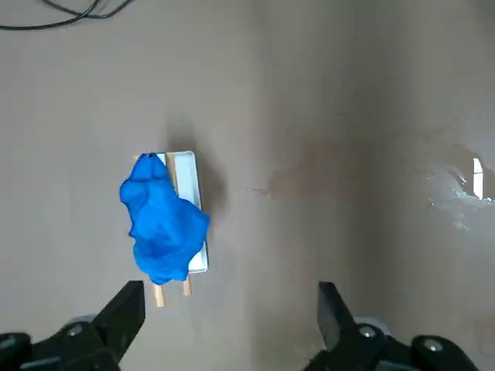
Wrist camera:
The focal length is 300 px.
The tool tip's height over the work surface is 17.2 inches.
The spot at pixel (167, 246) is 5.6 inches above the work surface.
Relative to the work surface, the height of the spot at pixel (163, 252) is 5.6 inches.
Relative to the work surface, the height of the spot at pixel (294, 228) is 0.0 inches.
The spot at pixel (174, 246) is 5.6 inches above the work surface.
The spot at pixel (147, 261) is 5.7 inches above the work surface.
